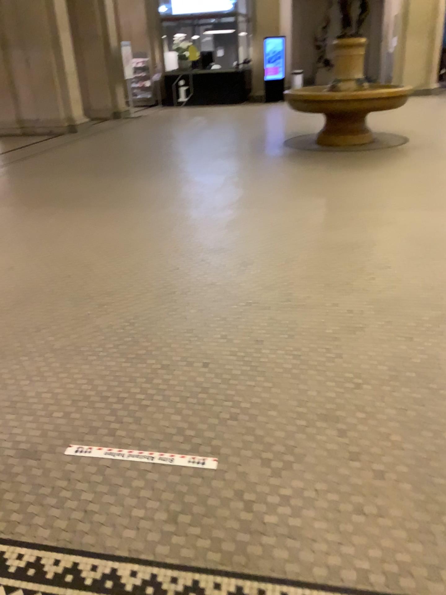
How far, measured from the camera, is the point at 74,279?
3.42 metres

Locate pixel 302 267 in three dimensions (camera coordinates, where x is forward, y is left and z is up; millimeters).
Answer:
(3393, -555, 165)

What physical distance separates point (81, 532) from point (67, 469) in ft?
0.96

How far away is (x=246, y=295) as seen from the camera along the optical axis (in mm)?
3043

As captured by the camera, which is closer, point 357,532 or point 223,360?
point 357,532

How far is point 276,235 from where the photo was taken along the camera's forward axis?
401cm

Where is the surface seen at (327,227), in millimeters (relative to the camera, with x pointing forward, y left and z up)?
(4113, -888, 532)

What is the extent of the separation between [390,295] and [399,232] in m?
1.19

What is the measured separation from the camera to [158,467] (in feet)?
5.86

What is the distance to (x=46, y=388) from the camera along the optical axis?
2256 mm

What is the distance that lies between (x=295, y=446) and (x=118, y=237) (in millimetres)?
2785

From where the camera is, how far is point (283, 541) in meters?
1.49

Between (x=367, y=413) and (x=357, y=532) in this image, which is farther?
(x=367, y=413)

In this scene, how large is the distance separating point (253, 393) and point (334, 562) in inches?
33.0

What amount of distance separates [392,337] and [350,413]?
67cm

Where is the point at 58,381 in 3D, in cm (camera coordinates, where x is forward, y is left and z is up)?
(231, 77, -43)

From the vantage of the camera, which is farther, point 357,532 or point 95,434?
point 95,434

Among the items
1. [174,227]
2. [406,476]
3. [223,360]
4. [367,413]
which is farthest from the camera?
[174,227]

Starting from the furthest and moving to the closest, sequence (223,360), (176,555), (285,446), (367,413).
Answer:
1. (223,360)
2. (367,413)
3. (285,446)
4. (176,555)

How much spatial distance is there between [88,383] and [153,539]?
926 millimetres

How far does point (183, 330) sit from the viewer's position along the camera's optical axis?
106 inches

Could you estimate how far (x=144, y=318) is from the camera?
283 cm

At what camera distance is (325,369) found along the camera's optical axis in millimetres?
2289
